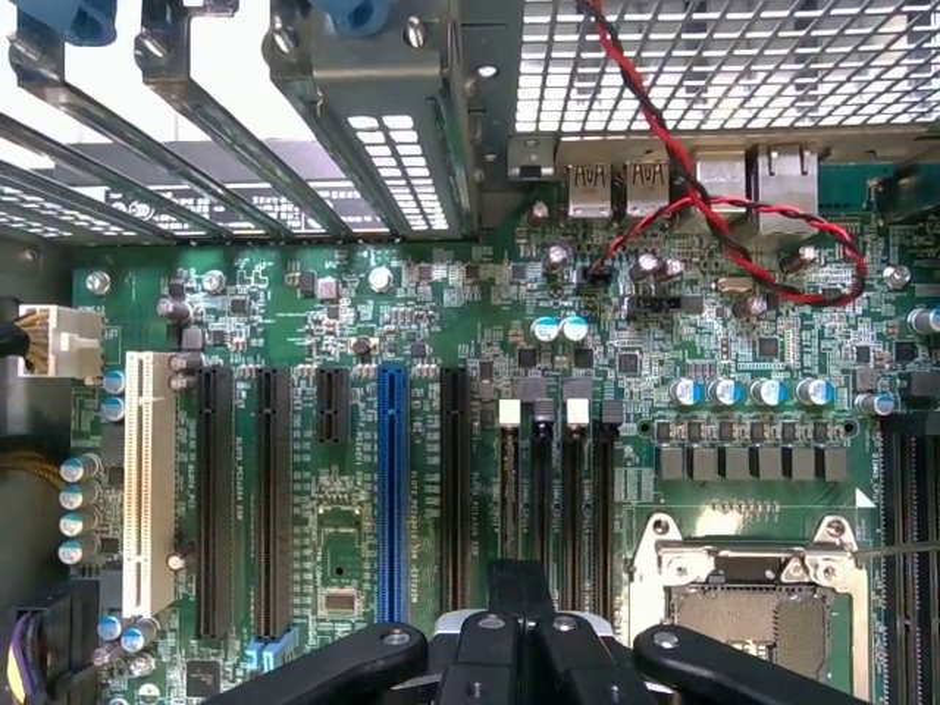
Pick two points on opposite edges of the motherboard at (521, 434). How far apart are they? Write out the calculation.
True size ≈ 27.8 cm
Opposite edges: (72, 436), (887, 433)
Apparent size = √((887 - 72)² + (436 - 433)²) = 815 px
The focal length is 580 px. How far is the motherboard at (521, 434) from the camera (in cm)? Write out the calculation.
Distance = focal length · true size / apparent size = 580 · 27.8 / 815 = 19.8 cm
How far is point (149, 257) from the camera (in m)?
0.202
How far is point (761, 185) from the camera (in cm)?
16.3
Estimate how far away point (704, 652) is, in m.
0.087
